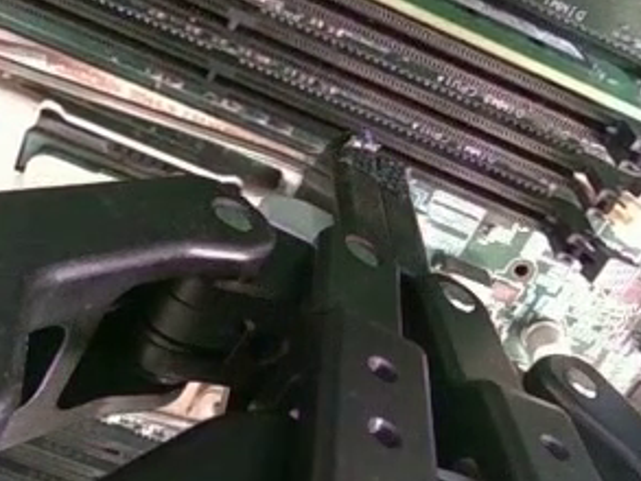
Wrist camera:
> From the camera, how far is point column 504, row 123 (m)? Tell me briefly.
Somewhere near 0.159 m.
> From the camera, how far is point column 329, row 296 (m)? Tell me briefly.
Somewhere near 0.110 m.
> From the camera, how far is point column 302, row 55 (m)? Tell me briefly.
Somewhere near 0.154 m.
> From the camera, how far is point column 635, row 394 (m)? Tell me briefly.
Somewhere near 0.194 m.
